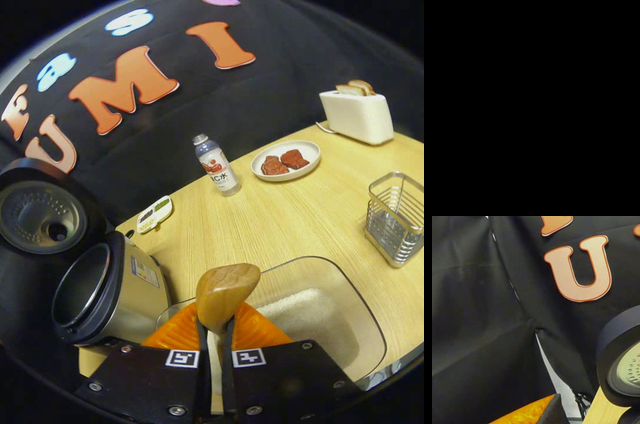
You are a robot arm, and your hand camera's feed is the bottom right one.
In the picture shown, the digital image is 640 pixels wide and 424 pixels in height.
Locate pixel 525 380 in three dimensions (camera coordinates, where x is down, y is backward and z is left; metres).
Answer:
(0.348, -0.897, 0.071)

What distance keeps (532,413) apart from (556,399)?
0.030 meters

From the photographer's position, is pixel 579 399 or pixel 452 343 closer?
pixel 452 343

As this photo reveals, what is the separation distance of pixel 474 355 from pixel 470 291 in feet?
0.997

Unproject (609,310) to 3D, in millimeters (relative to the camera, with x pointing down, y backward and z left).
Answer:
(-49, -756, -322)

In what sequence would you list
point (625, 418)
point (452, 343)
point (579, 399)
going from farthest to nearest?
point (579, 399), point (452, 343), point (625, 418)

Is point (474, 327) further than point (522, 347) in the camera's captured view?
No

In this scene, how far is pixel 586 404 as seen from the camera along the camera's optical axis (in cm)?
109.6

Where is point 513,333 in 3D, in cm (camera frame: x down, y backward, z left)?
(7.3, -90.0, 11.1)

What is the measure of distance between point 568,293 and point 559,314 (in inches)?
6.08

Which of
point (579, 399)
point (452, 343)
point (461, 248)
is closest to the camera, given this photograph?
point (452, 343)

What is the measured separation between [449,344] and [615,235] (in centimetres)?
79.0

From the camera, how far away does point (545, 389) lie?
3.410ft

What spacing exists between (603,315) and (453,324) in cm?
64.1

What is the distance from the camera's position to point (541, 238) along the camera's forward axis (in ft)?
2.773

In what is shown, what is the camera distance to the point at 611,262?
0.675 metres

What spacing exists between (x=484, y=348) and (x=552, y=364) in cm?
50.3

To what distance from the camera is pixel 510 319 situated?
2.999 ft

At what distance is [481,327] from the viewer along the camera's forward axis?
0.754 m

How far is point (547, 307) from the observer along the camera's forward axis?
3.198ft

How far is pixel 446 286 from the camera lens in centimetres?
66.6

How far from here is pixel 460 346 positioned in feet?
2.099

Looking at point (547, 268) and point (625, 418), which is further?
point (547, 268)
